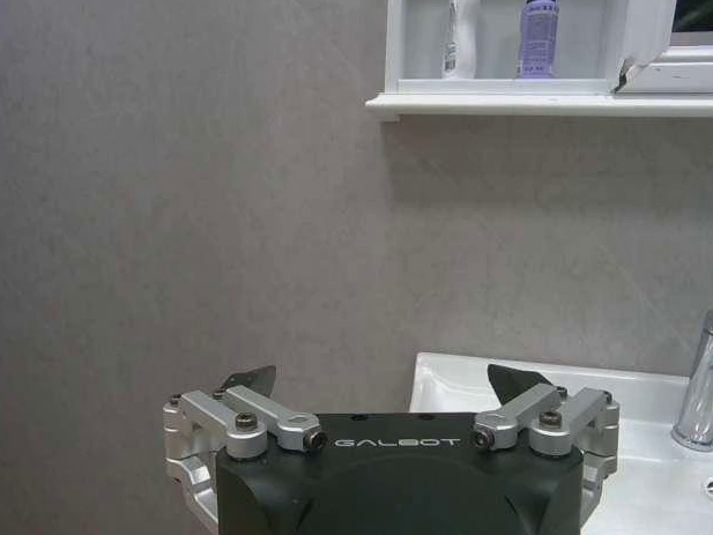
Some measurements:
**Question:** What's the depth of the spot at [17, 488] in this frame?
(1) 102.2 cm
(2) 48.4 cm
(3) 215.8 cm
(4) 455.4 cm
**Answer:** 1

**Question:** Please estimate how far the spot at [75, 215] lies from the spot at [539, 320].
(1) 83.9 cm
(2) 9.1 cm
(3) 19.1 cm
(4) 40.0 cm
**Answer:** 1

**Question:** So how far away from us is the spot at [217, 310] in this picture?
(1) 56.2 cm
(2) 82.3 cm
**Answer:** 2

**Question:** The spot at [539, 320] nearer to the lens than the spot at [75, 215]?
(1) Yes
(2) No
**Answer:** 1

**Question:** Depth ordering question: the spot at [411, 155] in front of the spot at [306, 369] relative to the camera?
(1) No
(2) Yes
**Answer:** 2

